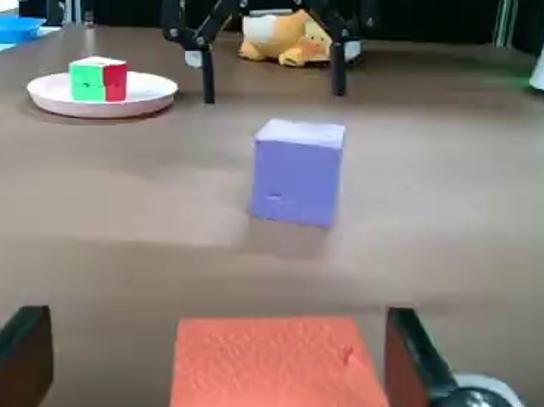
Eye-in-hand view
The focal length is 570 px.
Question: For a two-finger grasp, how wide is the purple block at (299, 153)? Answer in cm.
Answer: ~6 cm

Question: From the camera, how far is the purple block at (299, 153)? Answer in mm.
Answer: ~395 mm

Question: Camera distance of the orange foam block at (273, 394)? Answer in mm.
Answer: ~158 mm

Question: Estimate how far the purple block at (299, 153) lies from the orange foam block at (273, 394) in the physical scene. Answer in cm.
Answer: ~25 cm

